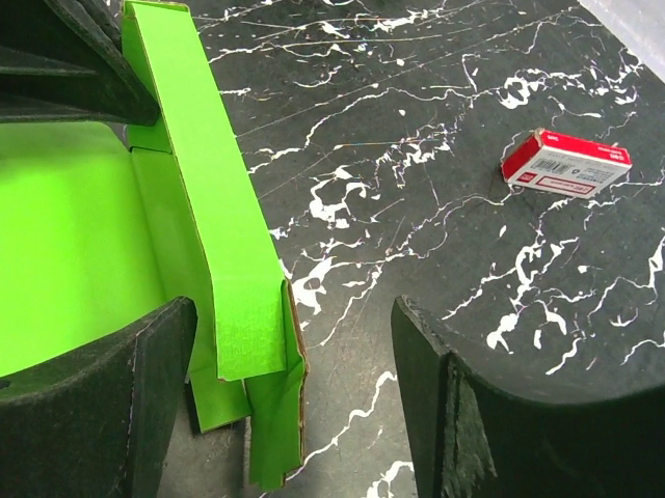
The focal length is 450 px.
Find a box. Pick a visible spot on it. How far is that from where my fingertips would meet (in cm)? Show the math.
Where the fingertips would meet: pixel (290, 307), depth ≈ 14.9 cm
Box: pixel (565, 165), depth ≈ 28.5 cm
Forward = object depth − fingertip depth = 28.5 − 14.9 = 13.6 cm
Right of the fingertips ≈ 16.8 cm
Down from the fingertips ≈ -7.4 cm
Distance = √(forward² + right² + down²) = √(13.6² + 16.8² + (-7.4)²) = 22.8 cm
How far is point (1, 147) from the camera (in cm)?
21.6
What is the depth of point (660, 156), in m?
0.366
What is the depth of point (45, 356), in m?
0.183
